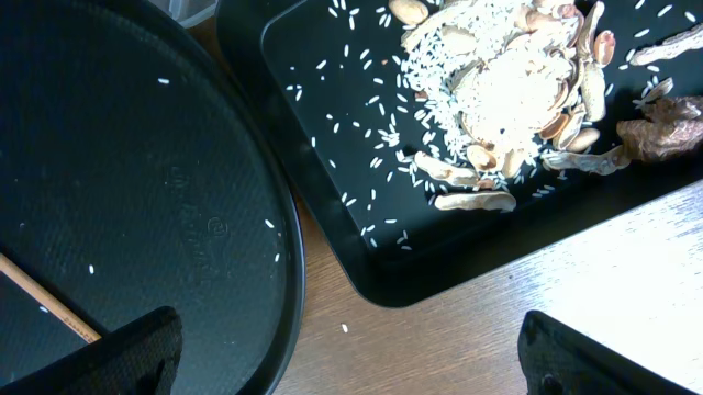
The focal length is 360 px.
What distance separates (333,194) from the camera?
22.2 centimetres

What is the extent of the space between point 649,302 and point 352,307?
19.3 cm

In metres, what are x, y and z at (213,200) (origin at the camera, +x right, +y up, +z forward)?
(-0.088, -0.002, 0.233)

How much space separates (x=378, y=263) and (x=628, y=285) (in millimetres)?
162

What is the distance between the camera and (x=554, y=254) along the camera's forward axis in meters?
0.227

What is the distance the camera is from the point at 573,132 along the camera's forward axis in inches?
7.94

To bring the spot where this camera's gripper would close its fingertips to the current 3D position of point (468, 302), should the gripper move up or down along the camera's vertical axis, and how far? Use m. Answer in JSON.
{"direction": "down", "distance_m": 0.036}

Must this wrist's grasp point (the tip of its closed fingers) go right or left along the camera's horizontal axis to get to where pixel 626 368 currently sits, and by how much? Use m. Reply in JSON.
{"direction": "right", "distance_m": 0.050}

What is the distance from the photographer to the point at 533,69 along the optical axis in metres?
0.194

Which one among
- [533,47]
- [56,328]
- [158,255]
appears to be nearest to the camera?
[533,47]

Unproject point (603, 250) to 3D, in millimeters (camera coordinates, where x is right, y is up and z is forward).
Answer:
(161, -34, 223)

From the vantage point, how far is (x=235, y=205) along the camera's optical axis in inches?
9.14

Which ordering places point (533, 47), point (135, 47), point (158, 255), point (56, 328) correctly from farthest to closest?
point (56, 328), point (158, 255), point (135, 47), point (533, 47)

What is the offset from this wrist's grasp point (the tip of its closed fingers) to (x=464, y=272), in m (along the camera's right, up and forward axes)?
(0.065, -0.008, 0.103)

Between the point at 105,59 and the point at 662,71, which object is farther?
the point at 105,59

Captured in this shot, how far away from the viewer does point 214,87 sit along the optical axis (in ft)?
0.698

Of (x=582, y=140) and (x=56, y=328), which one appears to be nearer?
(x=582, y=140)

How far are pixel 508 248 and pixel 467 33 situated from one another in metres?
0.121

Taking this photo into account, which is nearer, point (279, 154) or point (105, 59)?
point (279, 154)

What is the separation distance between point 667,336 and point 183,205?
12.99 inches

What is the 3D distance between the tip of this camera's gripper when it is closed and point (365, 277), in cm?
11.9

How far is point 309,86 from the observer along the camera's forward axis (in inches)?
8.33

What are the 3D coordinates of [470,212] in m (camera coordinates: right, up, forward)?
(0.076, -0.010, 0.221)

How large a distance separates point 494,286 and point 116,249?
26.1 cm

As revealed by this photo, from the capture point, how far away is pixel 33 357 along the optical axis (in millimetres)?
276

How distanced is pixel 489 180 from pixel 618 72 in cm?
9.0

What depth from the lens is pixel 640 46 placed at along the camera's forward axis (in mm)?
192
